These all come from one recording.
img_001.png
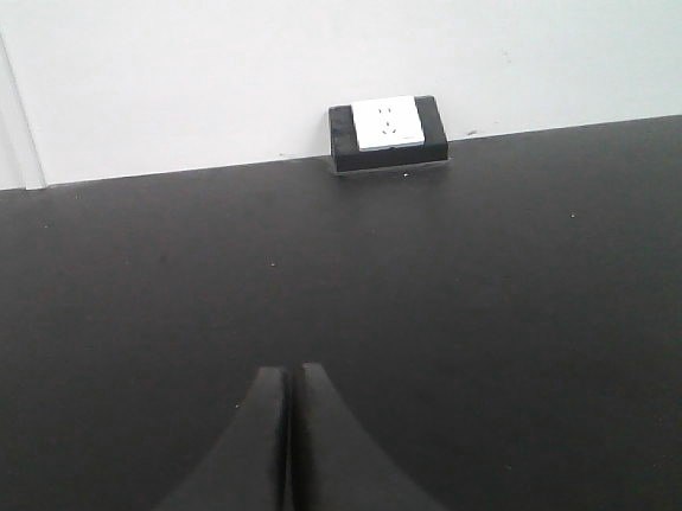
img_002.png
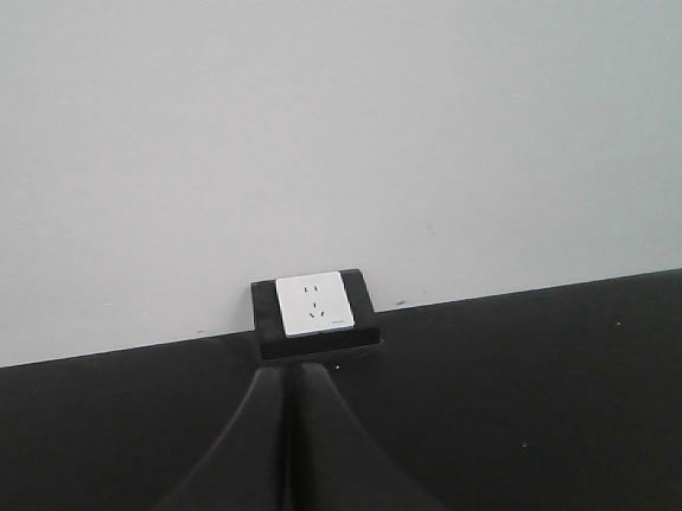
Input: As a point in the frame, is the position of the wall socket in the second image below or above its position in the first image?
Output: Below.
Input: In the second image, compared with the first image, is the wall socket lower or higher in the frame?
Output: Lower.
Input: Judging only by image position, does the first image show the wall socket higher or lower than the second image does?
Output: Higher.
